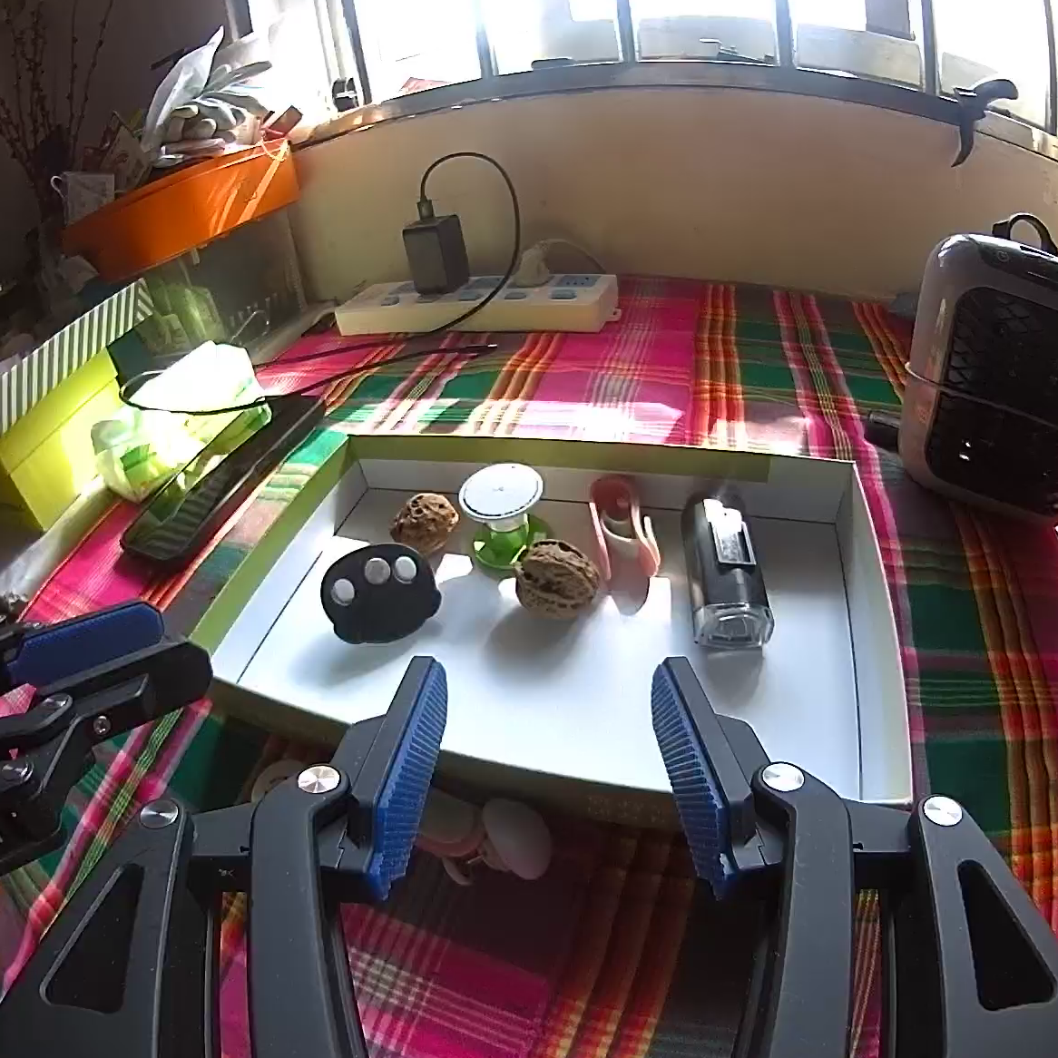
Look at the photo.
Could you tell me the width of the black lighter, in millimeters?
28 millimetres.
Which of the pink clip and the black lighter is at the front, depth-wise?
The black lighter.
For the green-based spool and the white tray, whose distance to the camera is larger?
The green-based spool.
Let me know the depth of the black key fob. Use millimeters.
211 millimetres.
